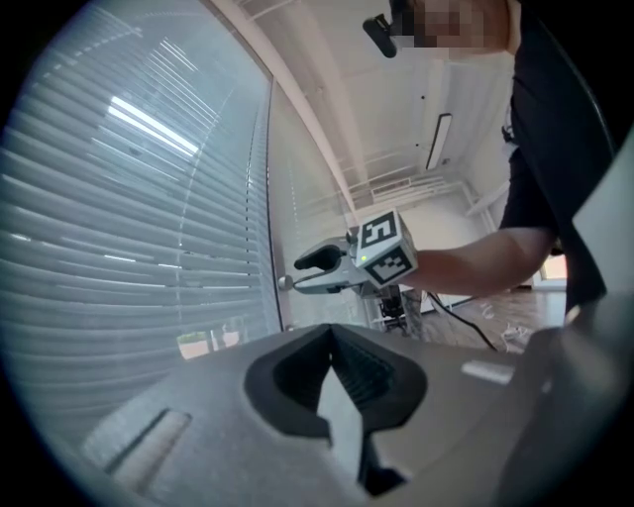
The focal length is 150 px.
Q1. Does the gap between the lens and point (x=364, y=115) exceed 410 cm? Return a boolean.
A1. false

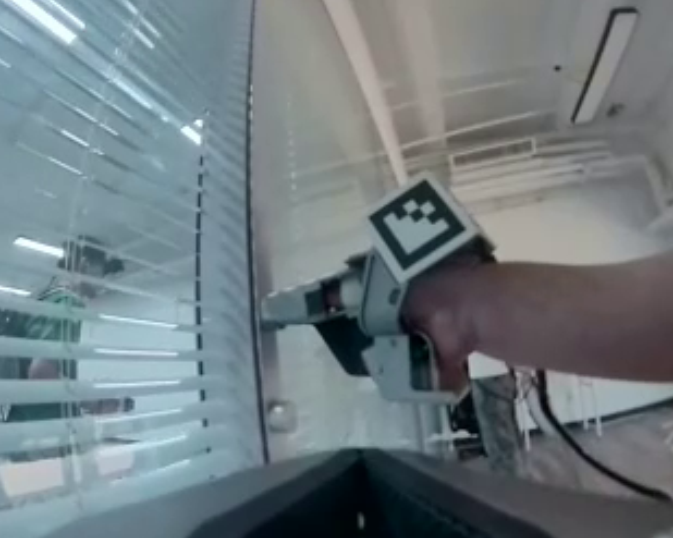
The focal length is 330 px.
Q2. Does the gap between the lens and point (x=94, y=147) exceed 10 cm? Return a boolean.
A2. true

